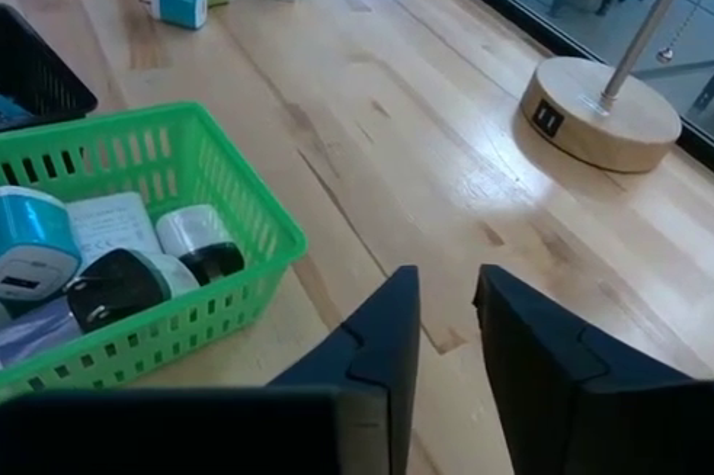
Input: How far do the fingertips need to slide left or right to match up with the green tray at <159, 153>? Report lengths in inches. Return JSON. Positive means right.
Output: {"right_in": -5.5}
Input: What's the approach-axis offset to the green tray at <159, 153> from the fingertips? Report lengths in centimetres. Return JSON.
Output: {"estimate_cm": 13.8}
